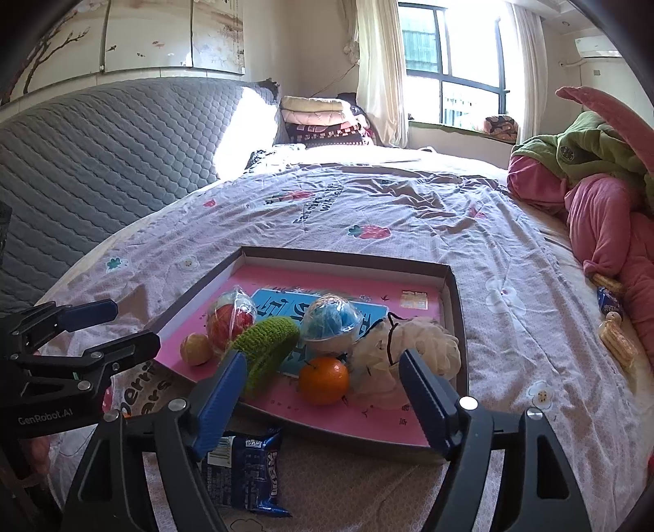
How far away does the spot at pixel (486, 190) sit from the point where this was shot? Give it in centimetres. Around 59.2 centimetres.
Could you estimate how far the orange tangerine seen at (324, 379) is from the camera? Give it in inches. Around 6.7 inches.
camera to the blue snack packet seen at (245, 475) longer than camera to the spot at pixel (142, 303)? no
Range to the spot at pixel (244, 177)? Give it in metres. The camera is 0.791 metres from the spot at pixel (244, 177).
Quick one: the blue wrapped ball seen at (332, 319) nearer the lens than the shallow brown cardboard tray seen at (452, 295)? yes
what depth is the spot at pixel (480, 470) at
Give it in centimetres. About 4.3 centimetres from the camera.
